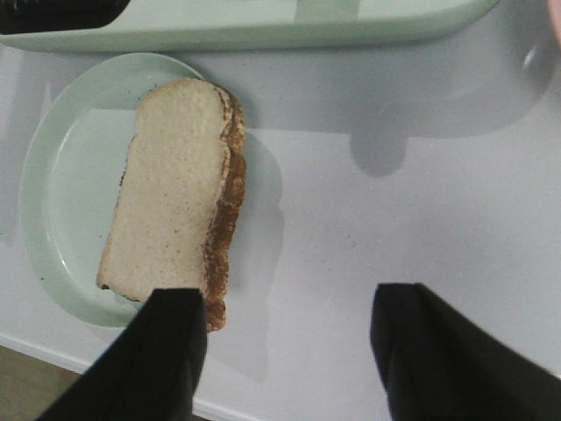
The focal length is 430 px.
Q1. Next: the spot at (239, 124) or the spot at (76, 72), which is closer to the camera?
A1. The spot at (239, 124)

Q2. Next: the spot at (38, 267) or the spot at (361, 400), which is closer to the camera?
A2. The spot at (361, 400)

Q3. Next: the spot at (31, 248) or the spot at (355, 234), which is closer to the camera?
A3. The spot at (355, 234)

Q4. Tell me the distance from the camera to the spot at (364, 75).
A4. 25.8 centimetres

